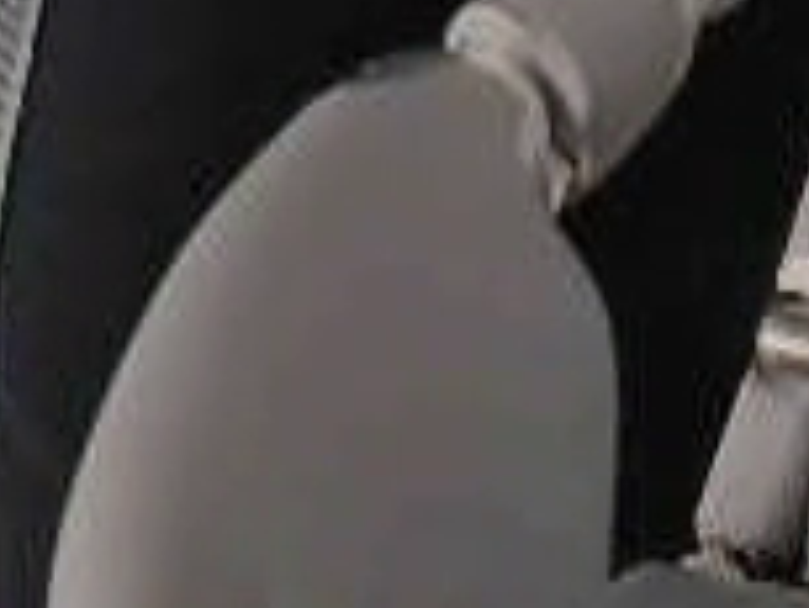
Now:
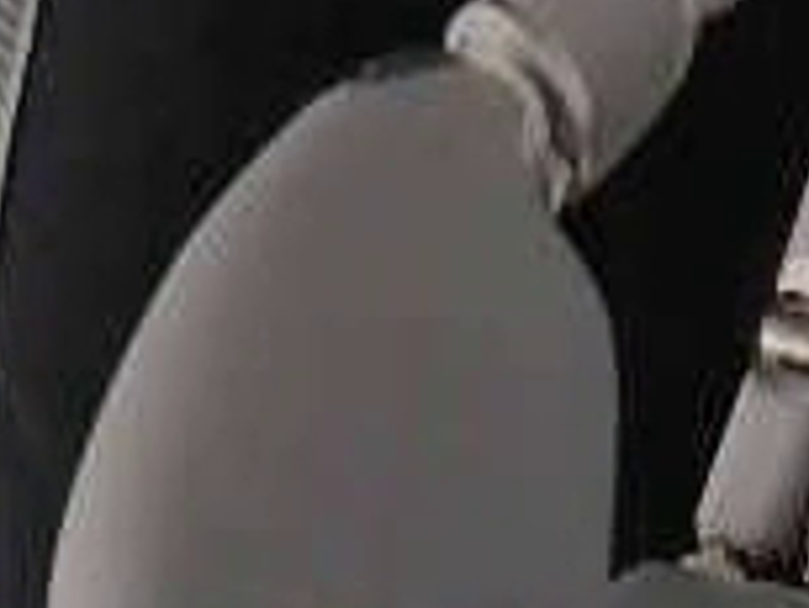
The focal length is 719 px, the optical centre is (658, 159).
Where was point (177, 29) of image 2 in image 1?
[177, 43]
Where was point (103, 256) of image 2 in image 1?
[104, 269]
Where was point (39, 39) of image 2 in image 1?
[39, 55]
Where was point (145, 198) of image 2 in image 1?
[146, 210]
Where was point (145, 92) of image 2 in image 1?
[146, 106]
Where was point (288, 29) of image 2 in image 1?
[288, 40]
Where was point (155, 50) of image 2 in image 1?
[156, 64]
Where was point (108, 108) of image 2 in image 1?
[109, 122]
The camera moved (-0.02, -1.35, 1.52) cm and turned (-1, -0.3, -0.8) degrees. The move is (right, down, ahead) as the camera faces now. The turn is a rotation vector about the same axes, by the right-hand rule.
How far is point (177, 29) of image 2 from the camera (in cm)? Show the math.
Match in image 1: (177, 43)
Lens distortion: too large to triangulate
Depth ≈ 104.6 cm
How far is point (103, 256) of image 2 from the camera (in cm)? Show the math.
Match in image 1: (104, 269)
Lens distortion: too large to triangulate
Depth ≈ 99.5 cm
